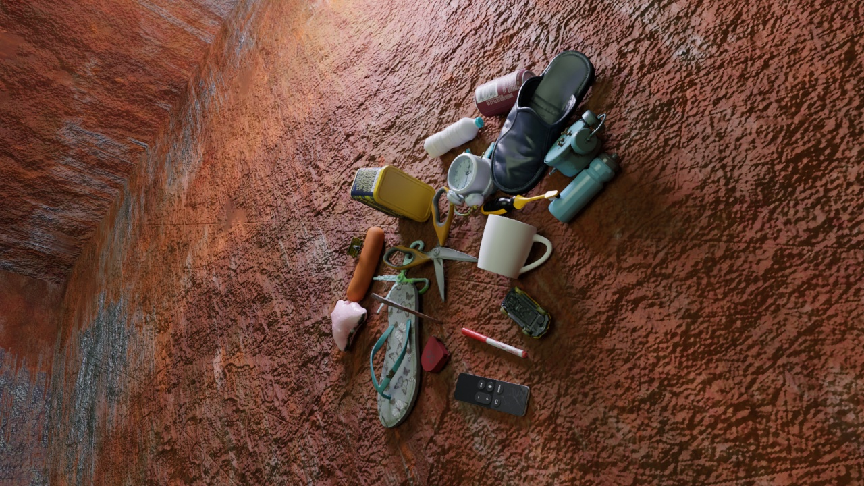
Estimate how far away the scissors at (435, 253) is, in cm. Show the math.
Edges: (444, 189), (383, 261)
True size across the view ~ 17.9 cm
Apparent size = sqrt((444 - 383)**2 + (261 - 189)**2) = 94 px
Focal length ~ 620 px
Distance from the camera = focal length * true size / apparent size = 620 * 17.9 / 94 = 118.1 cm
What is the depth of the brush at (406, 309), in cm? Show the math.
Edges: (370, 294), (442, 323)
True size across the view ~ 13.3 cm
Apparent size = sqrt((442 - 370)**2 + (323 - 294)**2) = 78 px
Distance from the camera = focal length * true size / apparent size = 620 * 13.3 / 78 = 105.7 cm
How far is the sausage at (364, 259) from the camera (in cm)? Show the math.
Edges: (379, 227), (353, 302)
True size across the view ~ 16.5 cm
Apparent size = sqrt((379 - 353)**2 + (302 - 227)**2) = 79 px
Distance from the camera = focal length * true size / apparent size = 620 * 16.5 / 79 = 129.5 cm
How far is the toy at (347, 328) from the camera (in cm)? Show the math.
Edges: (365, 308), (339, 348)
True size across the view ~ 9.9 cm
Apparent size = sqrt((365 - 339)**2 + (348 - 308)**2) = 48 px
Distance from the camera = focal length * true size / apparent size = 620 * 9.9 / 48 = 127.9 cm
